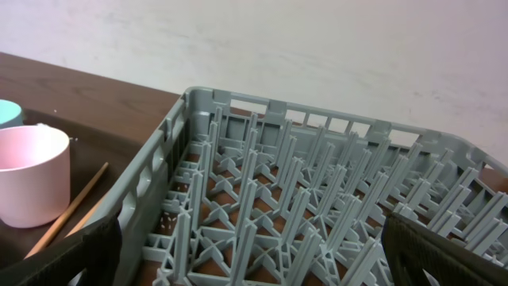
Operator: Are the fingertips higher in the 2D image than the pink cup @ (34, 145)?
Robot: no
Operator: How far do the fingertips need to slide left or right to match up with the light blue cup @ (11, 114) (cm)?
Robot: 26.3 cm to the left
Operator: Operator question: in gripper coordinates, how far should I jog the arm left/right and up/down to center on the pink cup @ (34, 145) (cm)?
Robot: 22.8 cm to the left; 4.3 cm down
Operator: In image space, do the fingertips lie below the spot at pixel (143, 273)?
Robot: no
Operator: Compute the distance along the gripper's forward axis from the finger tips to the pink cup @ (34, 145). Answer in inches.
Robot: 6.6 in
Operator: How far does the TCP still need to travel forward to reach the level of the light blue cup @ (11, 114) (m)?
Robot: 0.192 m
